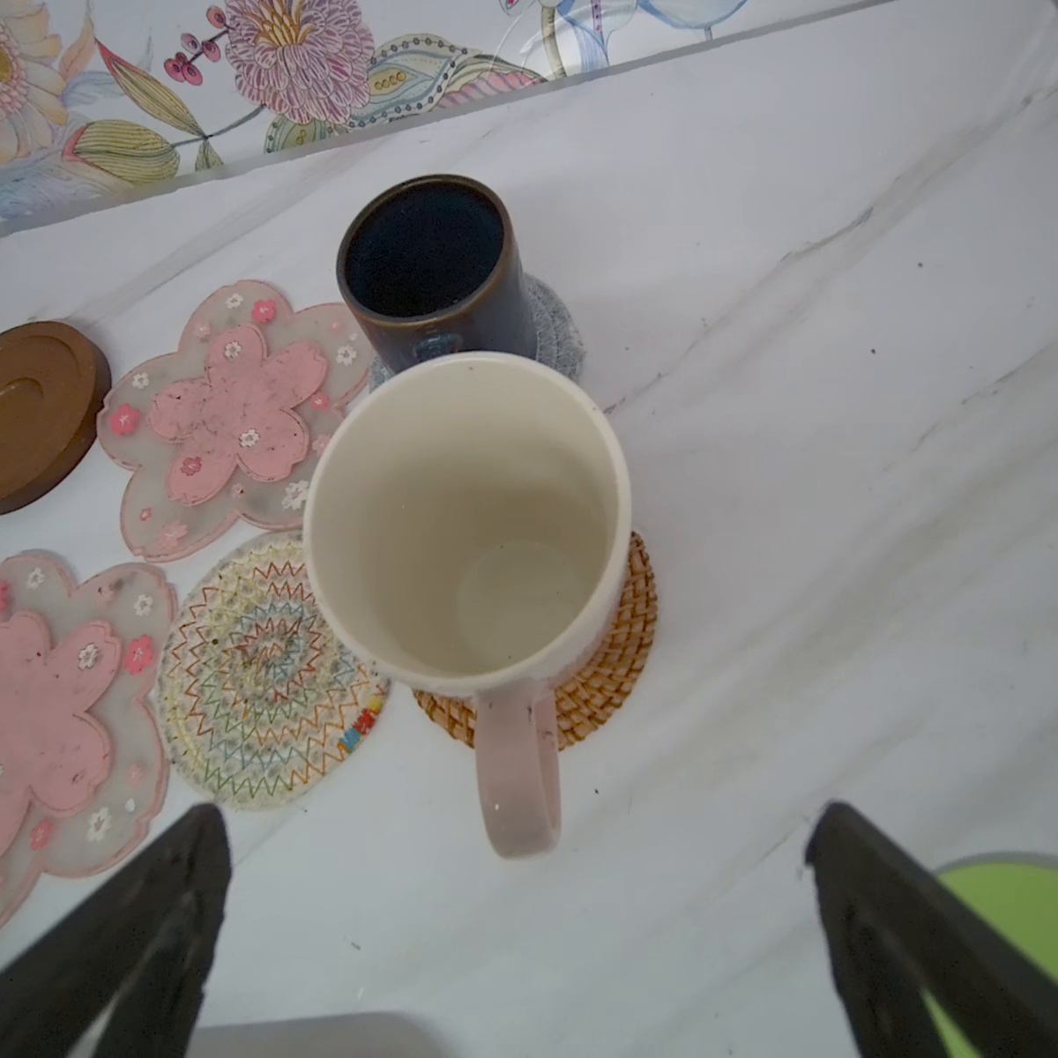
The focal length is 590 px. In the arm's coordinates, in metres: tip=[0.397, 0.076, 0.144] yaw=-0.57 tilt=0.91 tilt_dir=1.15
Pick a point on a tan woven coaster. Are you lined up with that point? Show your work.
Tan woven coaster: pixel (591, 696)
Where the gripper would land if lowered straight down: (541, 824)
Gap right in the picture: about 0.009 m
Gap up in the picture: about 0.036 m
Picture right, in the arm's axes = (cos(yaw), sin(yaw)) = (cos(-0.57), sin(-0.57)) = (0.842, -0.540)
Picture up, in the arm's axes = (-sin(yaw), cos(yaw)) = (0.540, 0.842)
Move = gap right * picture right + gap up * picture up = 0.009 * (0.842, -0.540) + 0.036 * (0.540, 0.842) = (0.027, 0.025) m
Target = tip + move = (0.397, 0.076) + (0.027, 0.025) = (0.424, 0.101) m
Length of the move = sqrt(0.027^2 + 0.025^2) = 0.037 m
Lined up (within 0.02 m)? 0.037 >= 0.02, so no
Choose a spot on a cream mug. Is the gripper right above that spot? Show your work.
Cream mug: pixel (485, 438)
Where the gripper would land if lowered straight down: (541, 824)
Gap right in the picture: about -0.015 m
Gap up in the picture: about 0.098 m
Picture right, in the arm's axes = (cos(yaw), sin(yaw)) = (cos(-0.57), sin(-0.57)) = (0.842, -0.540)
Picture up, in the arm's axes = (-sin(yaw), cos(yaw)) = (0.540, 0.842)
Move = gap right * picture right + gap up * picture up = -0.015 * (0.842, -0.540) + 0.098 * (0.540, 0.842) = (0.040, 0.091) m
Target = tip + move = (0.397, 0.076) + (0.040, 0.091) = (0.437, 0.167) m
Length of the move = sqrt(0.040^2 + 0.091^2) = 0.099 m
Lined up (within 0.02 m)? 0.099 >= 0.02, so no
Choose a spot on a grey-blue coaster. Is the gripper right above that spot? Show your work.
Grey-blue coaster: pixel (562, 350)
Where the gripper would land if lowered straight down: (541, 824)
Gap right in the picture: about 0.004 m
Gap up in the picture: about 0.182 m
Picture right, in the arm's axes = (cos(yaw), sin(yaw)) = (cos(-0.57), sin(-0.57)) = (0.842, -0.540)
Picture up, in the arm's axes = (-sin(yaw), cos(yaw)) = (0.540, 0.842)
Move = gap right * picture right + gap up * picture up = 0.004 * (0.842, -0.540) + 0.182 * (0.540, 0.842) = (0.102, 0.151) m
Target = tip + move = (0.397, 0.076) + (0.102, 0.151) = (0.499, 0.227) m
Length of the move = sqrt(0.102^2 + 0.151^2) = 0.182 m
Lined up (within 0.02 m)? 0.182 >= 0.02, so no
